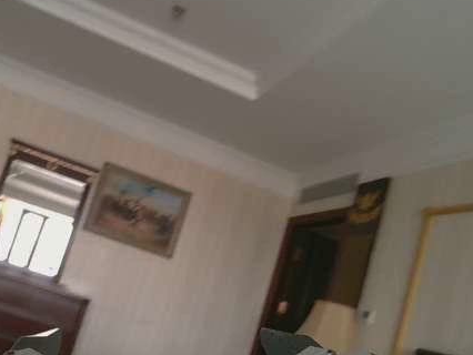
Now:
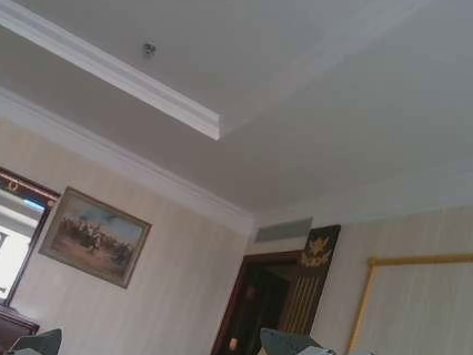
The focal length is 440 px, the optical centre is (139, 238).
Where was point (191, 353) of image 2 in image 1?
[238, 322]
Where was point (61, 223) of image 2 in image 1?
[102, 199]
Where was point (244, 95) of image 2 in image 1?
[281, 50]
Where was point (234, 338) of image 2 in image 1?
[284, 302]
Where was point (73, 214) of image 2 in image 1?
[113, 189]
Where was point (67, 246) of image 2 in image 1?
[109, 221]
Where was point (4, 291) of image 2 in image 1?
[52, 269]
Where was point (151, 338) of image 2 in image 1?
[199, 307]
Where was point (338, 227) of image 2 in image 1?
[388, 180]
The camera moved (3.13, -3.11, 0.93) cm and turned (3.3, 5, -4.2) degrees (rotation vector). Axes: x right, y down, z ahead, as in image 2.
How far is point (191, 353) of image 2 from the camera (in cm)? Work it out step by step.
Match in image 1: (238, 322)
Lens distortion: small
Corrected for the turn = (238, 322) rotated by (-3.3, -5, 4.2) degrees = (192, 353)
Disparity in x = 192 - 191 = 1 px, too small to triangulate
Depth by eye ≈ 382.0 cm
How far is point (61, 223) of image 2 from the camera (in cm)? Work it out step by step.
Match in image 1: (102, 199)
Lens distortion: small
Corrected for the turn = (102, 199) rotated by (-3.3, -5, 4.2) degrees = (65, 220)
Disparity in x = 65 - 61 = 4 px, too small to triangulate
Depth by eye ≈ 356.7 cm
